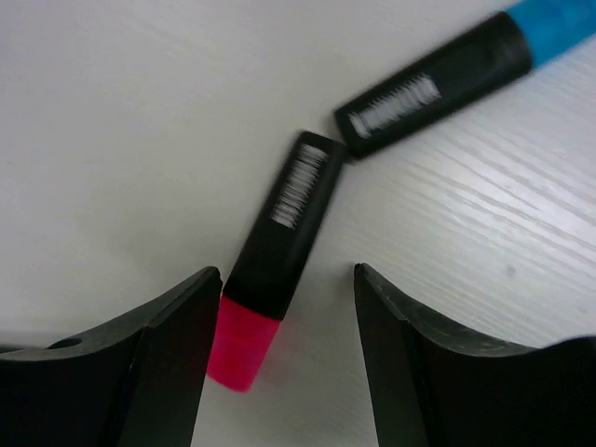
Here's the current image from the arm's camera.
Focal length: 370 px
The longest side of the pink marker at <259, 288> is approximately 101 mm.
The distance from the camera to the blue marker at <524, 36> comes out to 126 mm.
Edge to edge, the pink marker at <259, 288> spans 24 mm.
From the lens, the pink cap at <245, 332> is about 138 mm away.
